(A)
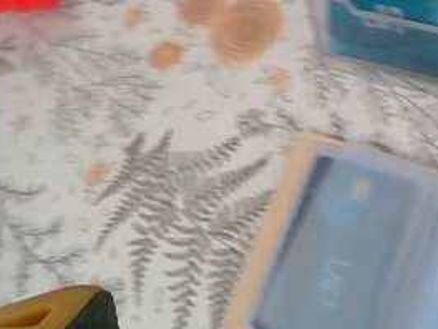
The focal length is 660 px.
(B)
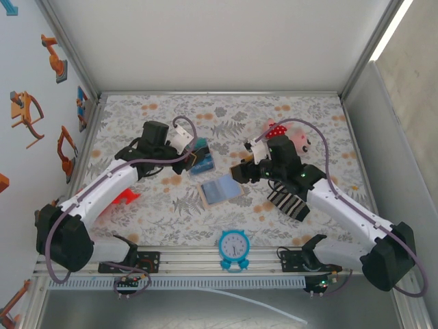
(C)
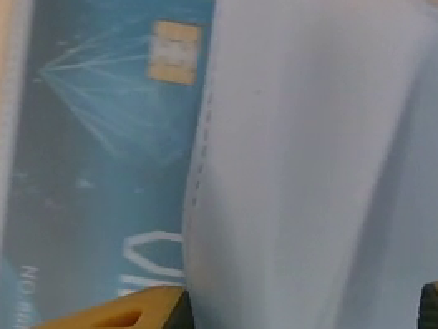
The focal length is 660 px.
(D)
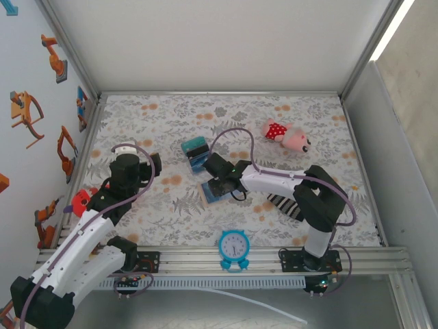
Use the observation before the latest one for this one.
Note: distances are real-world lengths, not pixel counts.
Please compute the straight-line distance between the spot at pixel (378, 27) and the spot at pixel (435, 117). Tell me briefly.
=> Around 21 mm, point to point.
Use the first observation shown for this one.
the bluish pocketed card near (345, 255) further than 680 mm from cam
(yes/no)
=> No
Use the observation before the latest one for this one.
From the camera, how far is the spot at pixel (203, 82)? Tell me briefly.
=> 124 mm, roughly.
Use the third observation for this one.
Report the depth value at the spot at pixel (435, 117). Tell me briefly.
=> Roughly 118 mm from the viewpoint.
